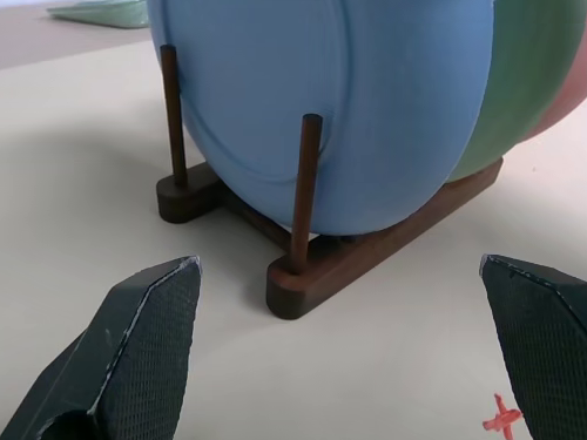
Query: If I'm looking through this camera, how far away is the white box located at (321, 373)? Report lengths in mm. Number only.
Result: Not in frame
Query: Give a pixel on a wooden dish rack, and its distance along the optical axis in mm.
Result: (323, 270), 219 mm
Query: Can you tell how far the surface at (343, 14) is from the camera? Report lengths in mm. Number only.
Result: 144
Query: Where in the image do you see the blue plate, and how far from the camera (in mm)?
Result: (311, 79), 169 mm
